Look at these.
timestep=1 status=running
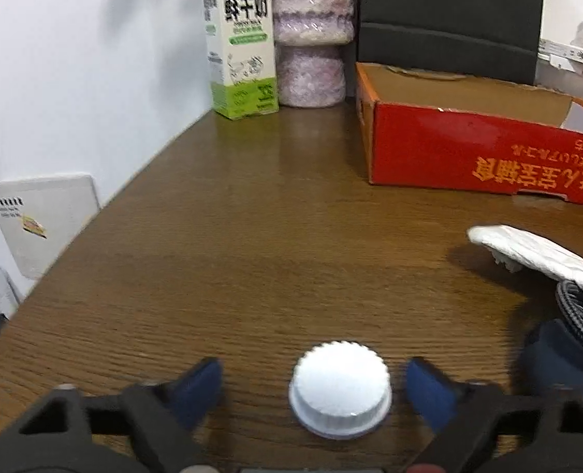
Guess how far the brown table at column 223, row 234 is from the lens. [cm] 26.1 centimeters
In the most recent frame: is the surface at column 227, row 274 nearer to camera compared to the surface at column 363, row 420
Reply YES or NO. NO
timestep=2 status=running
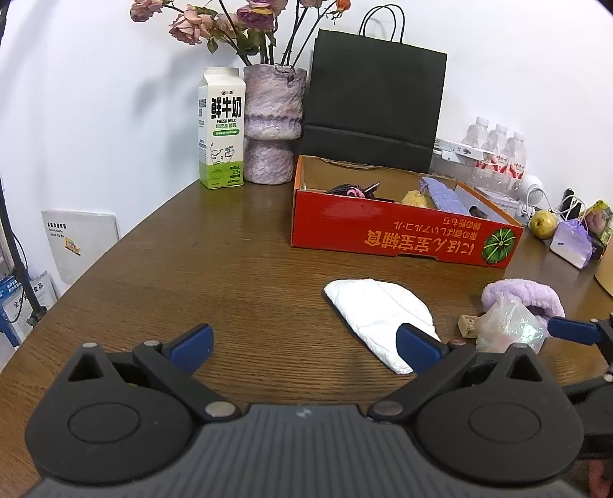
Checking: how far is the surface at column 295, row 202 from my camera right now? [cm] 31.0 centimeters
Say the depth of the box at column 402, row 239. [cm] 33.0 centimeters
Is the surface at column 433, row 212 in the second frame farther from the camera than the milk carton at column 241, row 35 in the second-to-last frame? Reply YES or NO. NO
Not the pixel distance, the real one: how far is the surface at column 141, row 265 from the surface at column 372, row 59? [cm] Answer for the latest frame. 50.6 centimeters
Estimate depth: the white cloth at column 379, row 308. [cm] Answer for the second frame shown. 23.6 centimeters
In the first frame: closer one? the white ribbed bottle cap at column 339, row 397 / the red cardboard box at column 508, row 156 the white ribbed bottle cap
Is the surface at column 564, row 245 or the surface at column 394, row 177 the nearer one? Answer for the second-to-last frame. the surface at column 564, row 245
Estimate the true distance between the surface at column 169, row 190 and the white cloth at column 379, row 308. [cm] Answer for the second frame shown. 66.0 centimeters
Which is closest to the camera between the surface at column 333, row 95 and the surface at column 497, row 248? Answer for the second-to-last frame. the surface at column 497, row 248
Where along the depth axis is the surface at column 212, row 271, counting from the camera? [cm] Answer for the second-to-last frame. 22.8 centimeters
